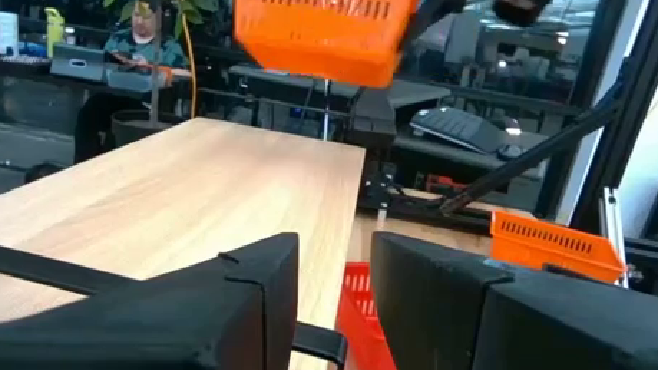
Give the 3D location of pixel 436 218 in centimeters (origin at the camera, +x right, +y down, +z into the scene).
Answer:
(15.8, 5.0, 70.4)

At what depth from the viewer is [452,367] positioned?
71 mm

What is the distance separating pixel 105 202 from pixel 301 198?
0.430 feet

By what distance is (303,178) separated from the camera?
1.241 feet

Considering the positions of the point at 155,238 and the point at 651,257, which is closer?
the point at 155,238

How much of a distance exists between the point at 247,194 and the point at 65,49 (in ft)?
5.50

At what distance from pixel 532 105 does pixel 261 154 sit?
2.75m

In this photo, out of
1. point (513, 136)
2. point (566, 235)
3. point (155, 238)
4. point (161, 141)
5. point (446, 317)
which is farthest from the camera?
point (513, 136)

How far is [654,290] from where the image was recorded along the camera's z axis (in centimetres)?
62.3

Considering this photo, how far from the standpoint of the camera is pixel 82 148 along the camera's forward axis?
6.213 ft

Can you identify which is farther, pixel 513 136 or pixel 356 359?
pixel 513 136

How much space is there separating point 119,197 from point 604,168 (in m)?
0.56

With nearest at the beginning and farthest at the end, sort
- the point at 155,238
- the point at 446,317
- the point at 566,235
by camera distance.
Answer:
1. the point at 446,317
2. the point at 155,238
3. the point at 566,235

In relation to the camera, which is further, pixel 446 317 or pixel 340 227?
pixel 340 227

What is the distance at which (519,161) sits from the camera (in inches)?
25.31

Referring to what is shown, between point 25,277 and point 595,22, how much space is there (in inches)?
125.03

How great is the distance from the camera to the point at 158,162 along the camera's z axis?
1.146 feet

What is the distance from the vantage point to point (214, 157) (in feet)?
1.28

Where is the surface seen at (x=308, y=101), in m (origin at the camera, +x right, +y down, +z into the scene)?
(-0.052, -0.209, 1.151)

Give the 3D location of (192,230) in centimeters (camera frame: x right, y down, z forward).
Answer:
(-7.5, 2.5, 25.2)

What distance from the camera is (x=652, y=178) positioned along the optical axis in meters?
1.99

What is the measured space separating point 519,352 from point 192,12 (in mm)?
588

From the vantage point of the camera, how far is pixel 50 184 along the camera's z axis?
277mm
